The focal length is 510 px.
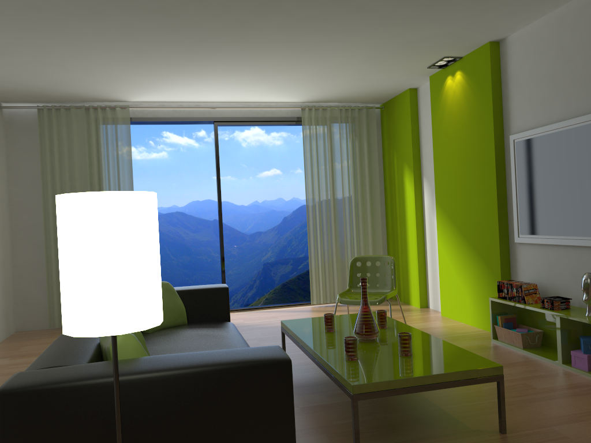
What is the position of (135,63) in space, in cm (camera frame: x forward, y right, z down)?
(466, -146, -144)

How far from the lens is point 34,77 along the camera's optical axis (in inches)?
194

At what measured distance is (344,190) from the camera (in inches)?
266

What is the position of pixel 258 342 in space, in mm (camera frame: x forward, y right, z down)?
(4820, -351, 1139)

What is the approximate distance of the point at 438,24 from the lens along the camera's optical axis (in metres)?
4.08

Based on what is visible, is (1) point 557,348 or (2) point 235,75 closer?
(1) point 557,348

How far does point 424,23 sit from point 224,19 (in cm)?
157

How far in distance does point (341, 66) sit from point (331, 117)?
63.6 inches

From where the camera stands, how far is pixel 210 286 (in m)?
4.20

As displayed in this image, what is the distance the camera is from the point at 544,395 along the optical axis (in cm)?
310

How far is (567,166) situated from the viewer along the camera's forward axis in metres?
3.82

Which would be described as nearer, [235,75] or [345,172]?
[235,75]

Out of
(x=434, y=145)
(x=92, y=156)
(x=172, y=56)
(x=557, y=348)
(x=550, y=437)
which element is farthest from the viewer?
(x=92, y=156)

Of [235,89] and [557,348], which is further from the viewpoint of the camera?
[235,89]

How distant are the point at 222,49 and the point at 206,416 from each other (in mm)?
3390

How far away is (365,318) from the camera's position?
127 inches

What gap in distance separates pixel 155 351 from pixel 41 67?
303 cm

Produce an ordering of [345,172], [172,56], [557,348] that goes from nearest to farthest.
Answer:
[557,348]
[172,56]
[345,172]

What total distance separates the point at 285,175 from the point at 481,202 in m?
8.29

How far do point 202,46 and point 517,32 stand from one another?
267cm

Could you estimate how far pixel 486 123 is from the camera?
466cm

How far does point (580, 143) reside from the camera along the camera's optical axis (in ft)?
12.1

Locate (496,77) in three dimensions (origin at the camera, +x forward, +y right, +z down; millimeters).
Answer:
(4564, 1793, -1289)
